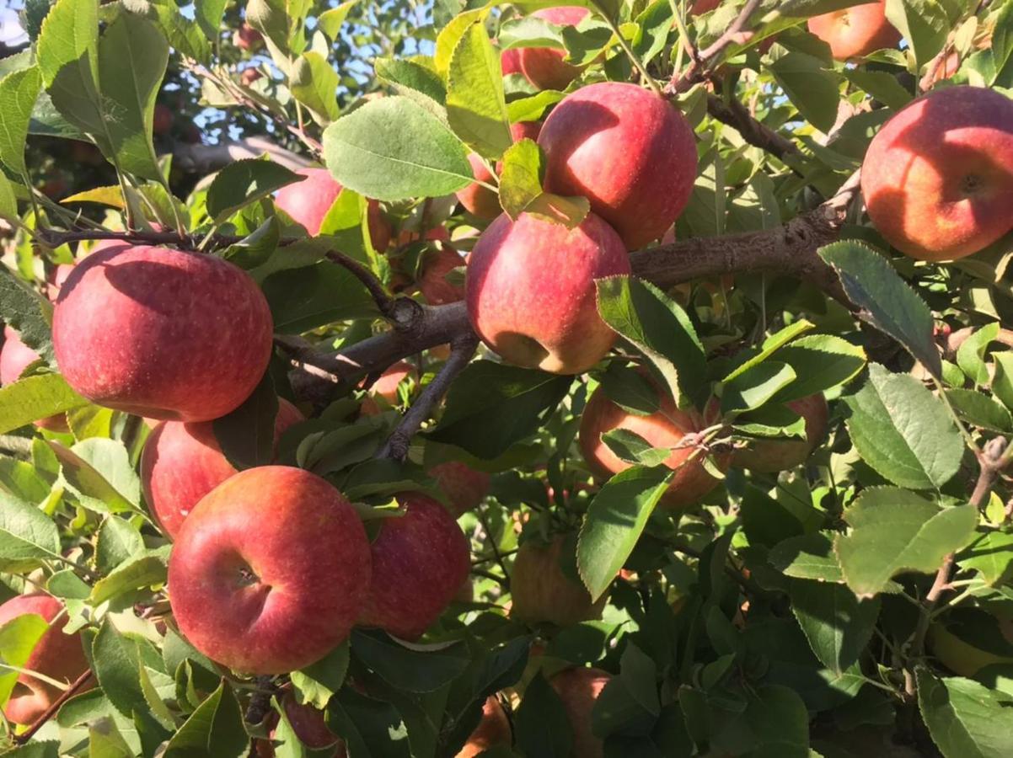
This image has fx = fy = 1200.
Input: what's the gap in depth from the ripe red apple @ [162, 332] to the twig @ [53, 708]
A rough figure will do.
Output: 86 mm
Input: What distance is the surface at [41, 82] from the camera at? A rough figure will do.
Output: 452 mm
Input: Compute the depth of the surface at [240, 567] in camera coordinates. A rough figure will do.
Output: 439 mm
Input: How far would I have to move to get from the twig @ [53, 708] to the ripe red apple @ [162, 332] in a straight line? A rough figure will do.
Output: 195 mm
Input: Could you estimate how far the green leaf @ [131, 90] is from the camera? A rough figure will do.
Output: 468 mm
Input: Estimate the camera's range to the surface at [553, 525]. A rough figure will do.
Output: 685 mm
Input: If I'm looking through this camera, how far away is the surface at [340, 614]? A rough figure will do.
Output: 434 mm
